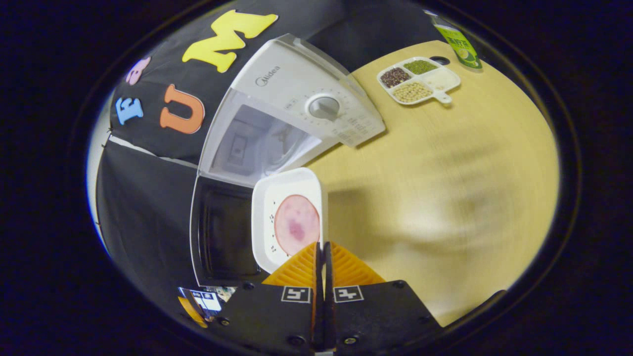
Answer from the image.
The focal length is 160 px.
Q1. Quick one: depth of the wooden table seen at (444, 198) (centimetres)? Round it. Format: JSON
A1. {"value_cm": 16}

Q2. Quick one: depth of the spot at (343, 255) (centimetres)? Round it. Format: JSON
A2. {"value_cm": 11}

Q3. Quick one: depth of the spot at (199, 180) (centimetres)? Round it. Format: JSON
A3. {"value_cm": 35}

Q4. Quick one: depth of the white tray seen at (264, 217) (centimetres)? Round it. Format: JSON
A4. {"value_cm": 24}

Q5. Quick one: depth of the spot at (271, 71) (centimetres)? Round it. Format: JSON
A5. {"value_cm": 12}

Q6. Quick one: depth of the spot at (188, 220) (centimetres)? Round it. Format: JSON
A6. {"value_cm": 81}

